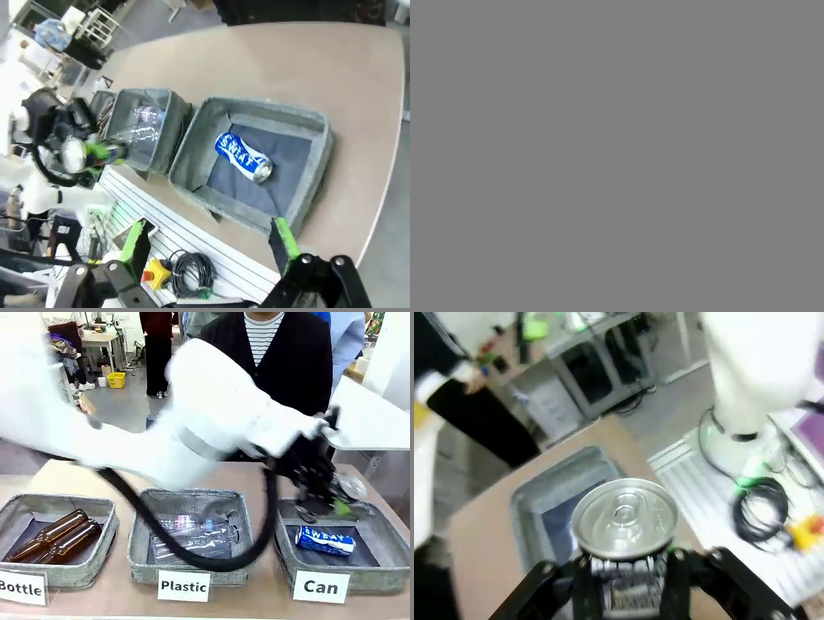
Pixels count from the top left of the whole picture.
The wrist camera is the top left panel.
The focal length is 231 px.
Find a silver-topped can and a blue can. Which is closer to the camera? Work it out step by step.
Silver-topped can: at (73, 155), depth ~ 30.6 cm
Blue can: at (243, 156), depth ~ 44.3 cm
Comparison: 30.6 < 44.3
Answer: silver-topped can
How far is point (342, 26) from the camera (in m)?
0.439
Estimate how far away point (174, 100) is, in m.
0.560
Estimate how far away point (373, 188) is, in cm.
32.3
